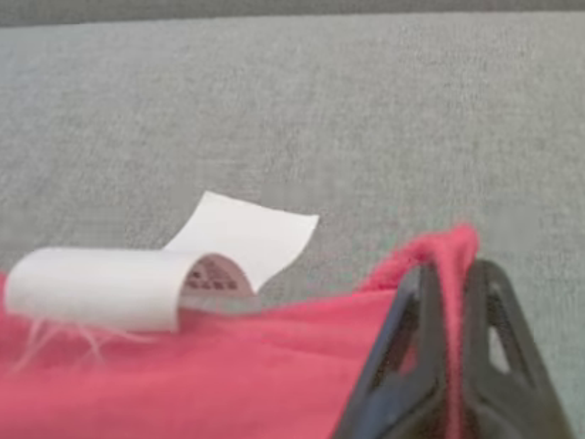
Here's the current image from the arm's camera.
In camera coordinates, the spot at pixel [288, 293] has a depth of 0.18 m.
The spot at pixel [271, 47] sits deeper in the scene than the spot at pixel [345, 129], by 0.04 m.
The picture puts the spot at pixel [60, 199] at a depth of 0.22 m.
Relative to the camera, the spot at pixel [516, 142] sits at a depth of 0.20 m.
